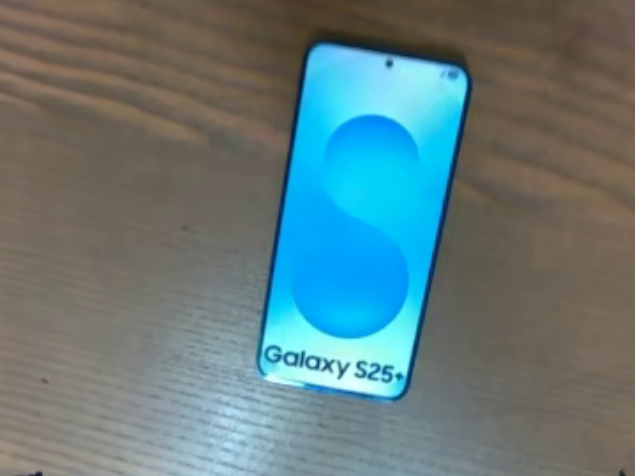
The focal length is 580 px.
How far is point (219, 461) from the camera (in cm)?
29.8
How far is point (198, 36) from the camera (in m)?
0.257
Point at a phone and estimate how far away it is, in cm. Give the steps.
Position in the image: (383, 97)
Opposite edges: (335, 388), (391, 51)
Size in pixels = √((391 - 335)² + (388 - 51)²) = 342 px
Physical size ≈ 15.6 cm
Depth = focal length · physical size / size in pixels = 580 · 15.6 / 342 = 26.5 cm
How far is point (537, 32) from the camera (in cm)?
25.5
